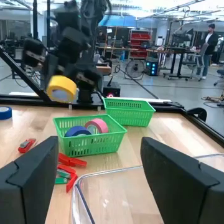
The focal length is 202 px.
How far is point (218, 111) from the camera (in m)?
3.368
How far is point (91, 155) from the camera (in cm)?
45.6
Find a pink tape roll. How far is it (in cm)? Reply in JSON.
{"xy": [97, 125], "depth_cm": 47.3}
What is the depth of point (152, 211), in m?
0.312
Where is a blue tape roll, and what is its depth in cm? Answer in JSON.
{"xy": [78, 131], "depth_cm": 43.4}
